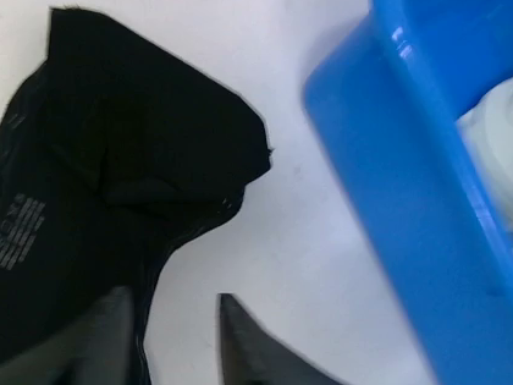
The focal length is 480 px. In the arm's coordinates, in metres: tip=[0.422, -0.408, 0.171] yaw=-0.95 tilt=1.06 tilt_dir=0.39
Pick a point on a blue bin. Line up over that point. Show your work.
Blue bin: at (463, 17)
Spot straight below the gripper: (88, 304)
Error right in the picture ≈ 0.315 m
Error up in the picture ≈ 0.255 m
Picture right, in the arm's axes = (cos(yaw), sin(yaw)) = (cos(-0.95), sin(-0.95)) = (0.582, -0.813)
Picture up, in the arm's axes = (-sin(yaw), cos(yaw)) = (0.813, 0.582)
Move = error right × picture right + error up × picture up = 0.315 × (0.582, -0.813) + 0.255 × (0.813, 0.582) = (0.391, -0.108) m
New position = tip + move = (0.422, -0.408) + (0.391, -0.108) = (0.813, -0.516) m
Distance to move = √(0.391² + (-0.108)²) = 0.406 m
Lined up to begin with (within 0.02 m)? 0.406 ≥ 0.02, so no
